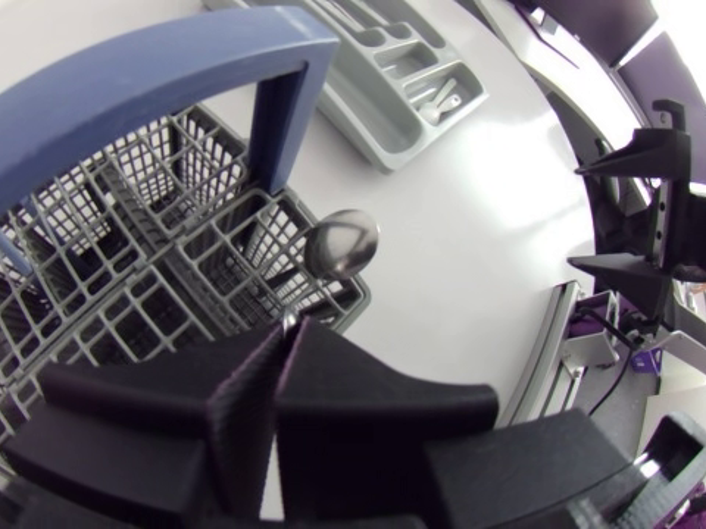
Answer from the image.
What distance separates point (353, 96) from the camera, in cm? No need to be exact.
34 centimetres
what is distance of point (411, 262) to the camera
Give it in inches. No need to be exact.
12 inches
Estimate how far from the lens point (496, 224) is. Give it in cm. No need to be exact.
39 centimetres
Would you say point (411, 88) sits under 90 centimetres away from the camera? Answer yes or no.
yes
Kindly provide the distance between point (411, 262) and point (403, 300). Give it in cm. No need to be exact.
4 centimetres
